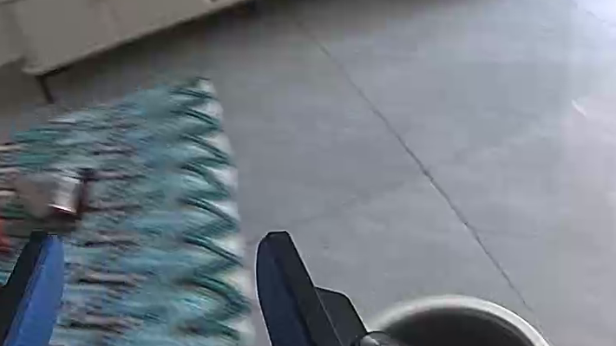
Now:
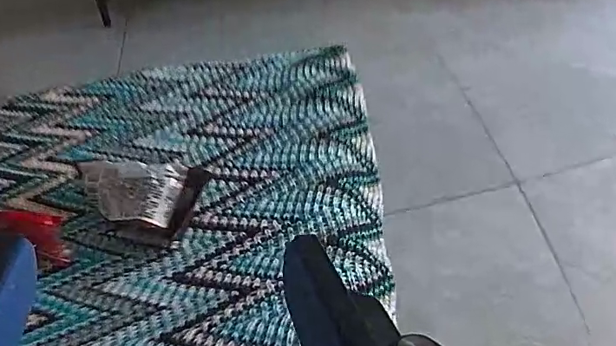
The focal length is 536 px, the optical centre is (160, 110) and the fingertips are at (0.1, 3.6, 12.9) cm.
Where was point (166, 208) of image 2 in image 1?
[70, 198]
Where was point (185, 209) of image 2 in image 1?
[83, 197]
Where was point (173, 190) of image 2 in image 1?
[74, 184]
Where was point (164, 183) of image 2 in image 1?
[67, 181]
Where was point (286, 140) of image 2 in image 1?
[157, 147]
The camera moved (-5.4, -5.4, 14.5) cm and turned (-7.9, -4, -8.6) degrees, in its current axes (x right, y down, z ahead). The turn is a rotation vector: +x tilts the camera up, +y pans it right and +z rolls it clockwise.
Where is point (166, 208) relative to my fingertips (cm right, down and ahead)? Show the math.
Same point in image 1: (70, 198)
Lens distortion: small
With the camera's turn undone = (70, 198) rotated by (7.9, 4, 8.6) degrees = (102, 112)
Parallax in y = 112 - 208 = -96 px
Pixels from centre = 112 - 110 = 2 px
Depth = (focal length · move down - pixels from centre · move ahead) / parallax = (536 · (-5.4) - 2 · 14.5) / (-96) = (-2894.4 - 29) / (-96) = -2923.4 / (-96) = 30.5 cm
Right of the camera = (x - centre x) · depth / focal length = (166 - 160) · 30.5 / 536 = 0.3 cm
Down from the camera = (y - centre y) · depth / focal length = (208 - 110) · 30.5 / 536 = 5.6 cm
From the fingertips = (right, down, depth) - fingertips = (0.3, 5.6, 30.5) - (0.1, 3.6, 12.9) = (0.2, 2.0, 17.6) cm
Between the fingers? no
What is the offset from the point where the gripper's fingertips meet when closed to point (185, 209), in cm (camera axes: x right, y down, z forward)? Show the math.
Same point in image 1: (83, 197)
Lens distortion: small
With the camera's turn undone = (83, 197) rotated by (7.9, 4, 8.6) degrees = (115, 113)
Parallax in y = 113 - 209 = -96 px
Pixels from centre = 113 - 110 = 3 px
Depth = (focal length · move down - pixels from centre · move ahead) / parallax = (536 · (-5.4) - 3 · 14.5) / (-96) = (-2894.4 - 43.5) / (-96) = -2937.9 / (-96) = 30.6 cm
Right of the camera = (x - centre x) · depth / focal length = (185 - 160) · 30.6 / 536 = 1.4 cm
Down from the camera = (y - centre y) · depth / focal length = (209 - 110) · 30.6 / 536 = 5.7 cm
From the fingertips = (right, down, depth) - fingertips = (1.4, 5.7, 30.6) - (0.1, 3.6, 12.9) = (1.3, 2.1, 17.7) cm
Between the fingers? no
